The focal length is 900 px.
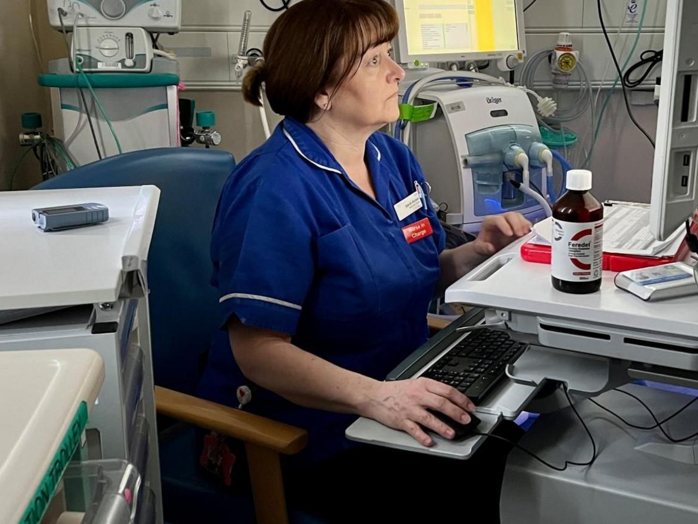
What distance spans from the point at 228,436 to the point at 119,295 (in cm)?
49

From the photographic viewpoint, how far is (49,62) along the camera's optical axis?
314cm

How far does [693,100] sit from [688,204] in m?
0.13

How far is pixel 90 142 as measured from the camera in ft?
8.75

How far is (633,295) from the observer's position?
3.56 ft

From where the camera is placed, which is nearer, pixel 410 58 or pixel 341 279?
pixel 341 279

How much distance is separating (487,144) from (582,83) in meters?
1.08

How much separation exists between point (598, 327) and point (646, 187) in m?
2.57

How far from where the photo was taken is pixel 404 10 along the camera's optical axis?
8.55 feet

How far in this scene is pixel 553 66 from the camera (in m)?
3.27

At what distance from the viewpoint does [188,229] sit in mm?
1708

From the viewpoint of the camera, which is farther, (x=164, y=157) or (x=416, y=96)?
(x=416, y=96)

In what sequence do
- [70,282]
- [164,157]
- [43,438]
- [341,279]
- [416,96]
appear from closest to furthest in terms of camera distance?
1. [43,438]
2. [70,282]
3. [341,279]
4. [164,157]
5. [416,96]

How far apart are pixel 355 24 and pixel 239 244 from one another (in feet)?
1.42

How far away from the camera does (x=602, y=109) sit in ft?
11.0

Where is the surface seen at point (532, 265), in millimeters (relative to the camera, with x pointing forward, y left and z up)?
(1236, -256, -5)

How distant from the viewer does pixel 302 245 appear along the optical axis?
1405mm

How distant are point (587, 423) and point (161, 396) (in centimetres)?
66

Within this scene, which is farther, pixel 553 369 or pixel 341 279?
pixel 341 279

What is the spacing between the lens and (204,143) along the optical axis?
298cm

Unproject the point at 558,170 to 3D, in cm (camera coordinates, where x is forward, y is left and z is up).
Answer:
(274, -65, 28)

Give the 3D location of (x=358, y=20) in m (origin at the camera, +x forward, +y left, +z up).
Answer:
(1.54, -0.02, 0.41)

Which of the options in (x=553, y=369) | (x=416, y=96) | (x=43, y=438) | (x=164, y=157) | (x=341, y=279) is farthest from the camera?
(x=416, y=96)
